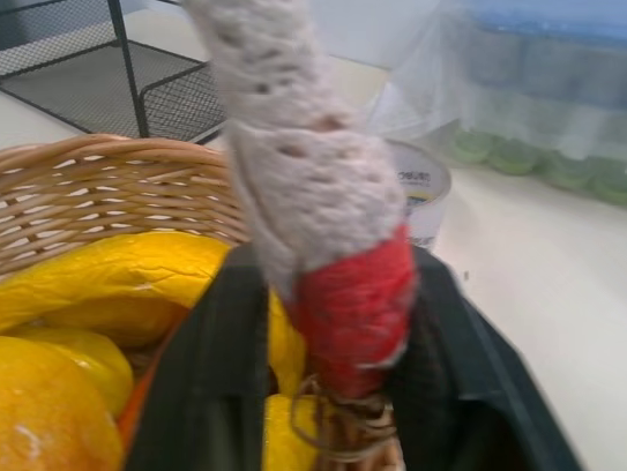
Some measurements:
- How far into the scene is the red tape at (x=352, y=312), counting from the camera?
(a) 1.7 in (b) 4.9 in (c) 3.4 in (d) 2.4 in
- d
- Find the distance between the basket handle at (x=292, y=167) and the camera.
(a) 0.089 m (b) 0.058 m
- b
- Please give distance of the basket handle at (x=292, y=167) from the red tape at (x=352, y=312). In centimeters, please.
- 2.0 cm.
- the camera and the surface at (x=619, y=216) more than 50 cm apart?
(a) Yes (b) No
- b
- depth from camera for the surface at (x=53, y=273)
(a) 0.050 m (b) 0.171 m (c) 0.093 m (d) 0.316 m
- b
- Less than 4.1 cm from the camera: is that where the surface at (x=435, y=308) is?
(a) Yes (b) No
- b
